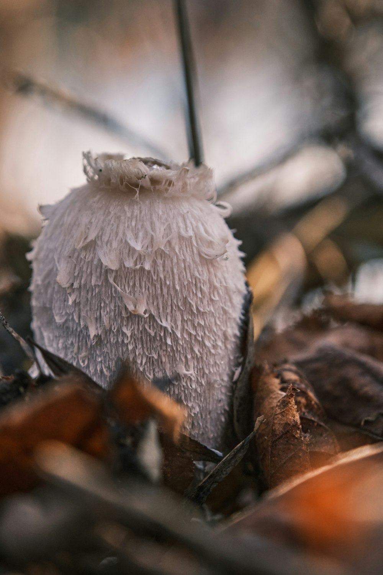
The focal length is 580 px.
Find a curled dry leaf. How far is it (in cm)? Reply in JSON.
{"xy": [290, 425], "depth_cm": 10.3}
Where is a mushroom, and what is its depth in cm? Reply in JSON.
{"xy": [144, 283], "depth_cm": 10.5}
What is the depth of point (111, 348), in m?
0.11
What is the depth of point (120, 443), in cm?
7.8
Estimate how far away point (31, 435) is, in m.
0.08
